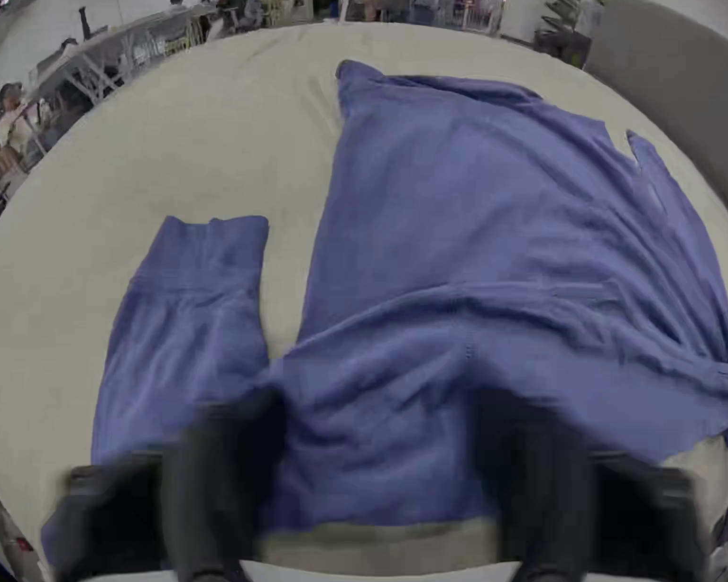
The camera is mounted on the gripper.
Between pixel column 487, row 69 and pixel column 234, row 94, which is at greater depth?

Pixel column 487, row 69

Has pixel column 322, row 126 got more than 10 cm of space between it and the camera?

Yes

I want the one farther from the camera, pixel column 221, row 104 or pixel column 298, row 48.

Pixel column 298, row 48

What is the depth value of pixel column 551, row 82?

39.2 cm

